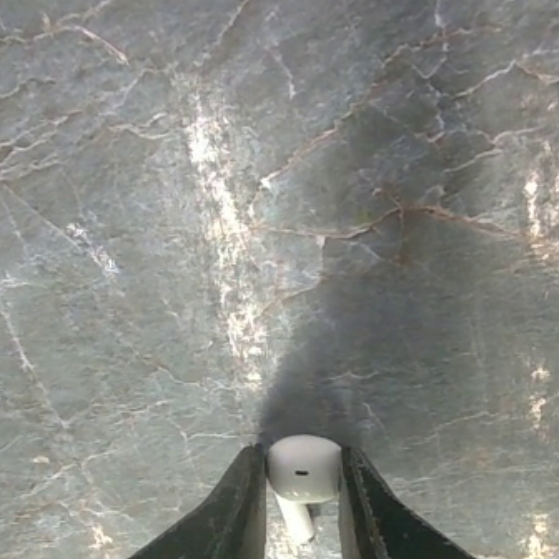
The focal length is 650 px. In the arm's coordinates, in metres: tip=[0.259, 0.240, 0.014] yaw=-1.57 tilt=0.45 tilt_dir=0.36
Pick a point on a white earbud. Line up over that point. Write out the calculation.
White earbud: pixel (303, 461)
Going straight down, the gripper lands at: (304, 463)
Error right in the image ~ 0.000 m
Error up in the image ~ 0.002 m
Image right, in the arm's axes = (cos(yaw), sin(yaw)) = (cos(-1.57), sin(-1.57)) = (0.001, -1.000)
Image up, in the arm's axes = (-sin(yaw), cos(yaw)) = (1.000, 0.001)
Move = error right * image right + error up * image up = 0.000 * (0.001, -1.000) + 0.002 * (1.000, 0.001) = (0.002, 0.000) m
New position = tip + move = (0.259, 0.240) + (0.002, 0.000) = (0.261, 0.240) m
Length of the move = sqrt(0.002**2 + 0.000**2) = 0.002 m
Lined up before moving (within 0.02 m)? 0.002 < 0.02, so yes
